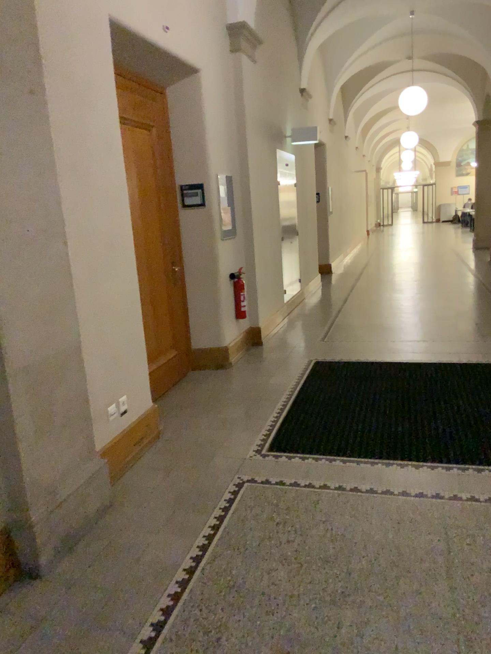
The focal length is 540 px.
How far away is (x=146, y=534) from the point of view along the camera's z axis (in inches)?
101

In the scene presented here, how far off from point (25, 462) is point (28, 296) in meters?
0.70

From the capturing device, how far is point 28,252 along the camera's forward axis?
229 centimetres

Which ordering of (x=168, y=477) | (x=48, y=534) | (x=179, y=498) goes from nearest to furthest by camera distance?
(x=48, y=534), (x=179, y=498), (x=168, y=477)

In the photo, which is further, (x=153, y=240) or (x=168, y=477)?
(x=153, y=240)

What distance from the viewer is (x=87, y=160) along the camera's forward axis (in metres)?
2.95

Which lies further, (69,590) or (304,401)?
(304,401)

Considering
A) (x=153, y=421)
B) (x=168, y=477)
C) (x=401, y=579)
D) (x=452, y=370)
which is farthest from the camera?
(x=452, y=370)

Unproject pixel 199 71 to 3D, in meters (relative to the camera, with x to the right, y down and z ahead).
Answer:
(-0.39, -2.15, 4.69)

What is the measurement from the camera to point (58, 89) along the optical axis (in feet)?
8.26

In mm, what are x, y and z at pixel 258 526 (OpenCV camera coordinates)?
(66, 975, 2551)

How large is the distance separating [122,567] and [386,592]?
1095 mm

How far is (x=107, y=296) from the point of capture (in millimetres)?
3115

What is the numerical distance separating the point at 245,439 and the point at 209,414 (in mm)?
586

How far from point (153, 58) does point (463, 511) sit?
141 inches

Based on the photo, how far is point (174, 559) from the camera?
2.35m

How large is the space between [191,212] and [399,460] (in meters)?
2.91

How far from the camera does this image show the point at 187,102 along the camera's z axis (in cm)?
471

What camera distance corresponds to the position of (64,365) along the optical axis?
2531 millimetres

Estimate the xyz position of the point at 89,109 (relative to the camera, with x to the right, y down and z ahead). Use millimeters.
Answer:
(-852, -1157, 2977)

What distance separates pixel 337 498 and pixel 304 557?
0.51 m

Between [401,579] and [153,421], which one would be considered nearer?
[401,579]

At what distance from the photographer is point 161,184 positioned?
14.7ft
